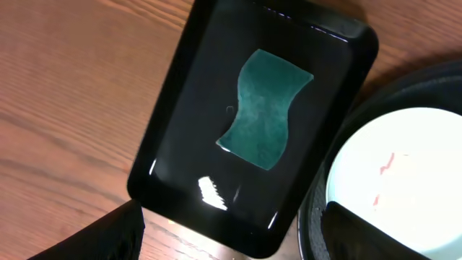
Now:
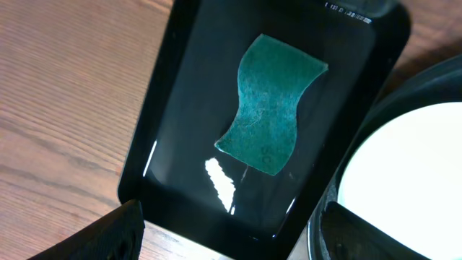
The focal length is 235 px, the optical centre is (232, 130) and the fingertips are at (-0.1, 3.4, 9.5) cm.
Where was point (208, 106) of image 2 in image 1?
[211, 109]
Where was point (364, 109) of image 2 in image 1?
[345, 111]
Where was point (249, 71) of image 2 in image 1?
[248, 79]
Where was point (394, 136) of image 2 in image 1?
[372, 137]
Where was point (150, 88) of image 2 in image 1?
[162, 93]
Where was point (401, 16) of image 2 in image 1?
[371, 37]
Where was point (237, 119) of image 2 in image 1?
[237, 120]
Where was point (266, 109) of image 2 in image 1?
[262, 111]
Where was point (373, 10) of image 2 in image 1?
[349, 33]
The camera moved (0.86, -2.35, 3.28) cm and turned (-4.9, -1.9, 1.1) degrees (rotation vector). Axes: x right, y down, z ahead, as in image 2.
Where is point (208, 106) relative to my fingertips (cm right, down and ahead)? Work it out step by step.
Same point in image 1: (211, 109)
Lens distortion: small
Without the rotation = (211, 109) rotated by (4.9, 1.9, -1.1) degrees = (218, 89)
Disparity in y = 89 - 106 = -17 px
Pixels from centre = 89 - 130 = -41 px
Depth = (focal length · move down - pixels from centre · move ahead) / disparity = (235 · (-2.35) - (-41) · 3.28) / (-17) = (-552.25 - (-134.48)) / (-17) = -417.77 / (-17) = 24.6 cm
Right of the camera = (x - centre x) · depth / focal length = (208 - 232) · 24.6 / 235 = -2.5 cm
Down from the camera = (y - centre y) · depth / focal length = (106 - 130) · 24.6 / 235 = -2.5 cm
Offset = (right, down, depth) - fingertips = (-2.5, -2.5, 24.6) - (-0.1, 3.4, 9.5) = (-2.4, -5.9, 15.1) cm
Would the fingertips close on that exact spot? no
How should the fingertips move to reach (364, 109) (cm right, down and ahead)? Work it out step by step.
Same point in image 1: (345, 111)
Lens distortion: small
Without the rotation = (345, 111) rotated by (4.9, 1.9, -1.1) degrees = (355, 88)
Disparity in y = 88 - 109 = -21 px
Pixels from centre = 88 - 130 = -42 px
Depth = (focal length · move down - pixels from centre · move ahead) / disparity = (235 · (-2.35) - (-42) · 3.28) / (-21) = (-552.25 - (-137.76)) / (-21) = -414.49 / (-21) = 19.7 cm
Right of the camera = (x - centre x) · depth / focal length = (364 - 232) · 19.7 / 235 = 11.1 cm
Down from the camera = (y - centre y) · depth / focal length = (109 - 130) · 19.7 / 235 = -1.8 cm
Offset = (right, down, depth) - fingertips = (11.1, -1.8, 19.7) - (-0.1, 3.4, 9.5) = (11.2, -5.2, 10.2) cm
Would the fingertips close on that exact spot? no
